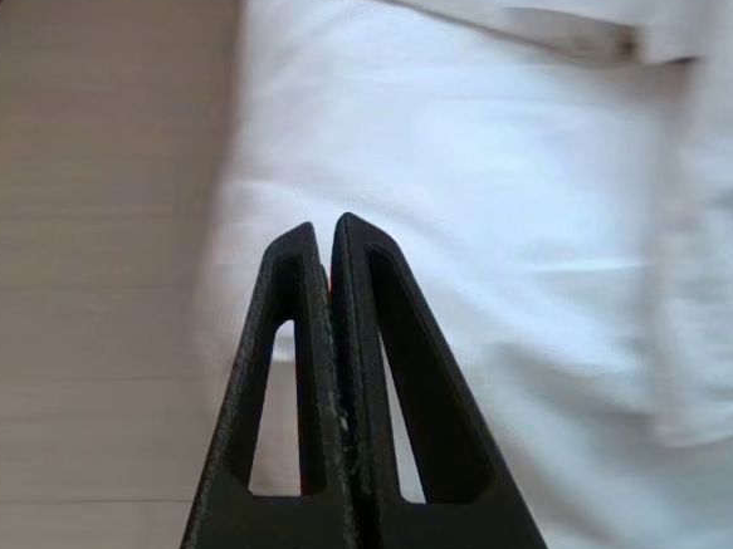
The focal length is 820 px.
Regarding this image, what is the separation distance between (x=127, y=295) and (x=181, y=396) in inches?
9.15

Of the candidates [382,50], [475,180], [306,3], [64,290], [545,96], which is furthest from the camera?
[64,290]

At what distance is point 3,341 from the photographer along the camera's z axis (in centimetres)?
110.4

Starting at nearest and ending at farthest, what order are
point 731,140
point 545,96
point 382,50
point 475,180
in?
point 731,140 → point 475,180 → point 545,96 → point 382,50

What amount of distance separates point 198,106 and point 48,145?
1.063 feet

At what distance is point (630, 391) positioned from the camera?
421mm

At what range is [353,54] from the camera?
1.714 ft

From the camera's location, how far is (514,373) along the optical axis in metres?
0.405

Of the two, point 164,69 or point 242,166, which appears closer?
point 242,166

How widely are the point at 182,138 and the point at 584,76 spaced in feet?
3.967

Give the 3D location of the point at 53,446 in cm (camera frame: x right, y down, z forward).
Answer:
(-38.6, 21.3, 96.7)

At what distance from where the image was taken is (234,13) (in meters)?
2.104

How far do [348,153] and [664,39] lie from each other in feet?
0.537

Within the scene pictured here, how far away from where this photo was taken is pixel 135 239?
1.316m

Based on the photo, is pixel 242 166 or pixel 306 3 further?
pixel 306 3

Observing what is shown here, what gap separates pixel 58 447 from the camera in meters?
0.967

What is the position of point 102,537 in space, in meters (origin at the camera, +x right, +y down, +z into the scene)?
(-0.293, 0.292, 0.874)

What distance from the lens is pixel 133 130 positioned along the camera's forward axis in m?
1.607

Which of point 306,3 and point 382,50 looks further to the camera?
point 306,3

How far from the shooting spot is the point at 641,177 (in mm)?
437

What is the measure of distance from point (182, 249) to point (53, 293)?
21.9 cm

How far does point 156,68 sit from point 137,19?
31.5 cm

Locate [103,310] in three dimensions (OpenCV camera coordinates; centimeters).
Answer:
(-39.0, 5.4, 117.4)
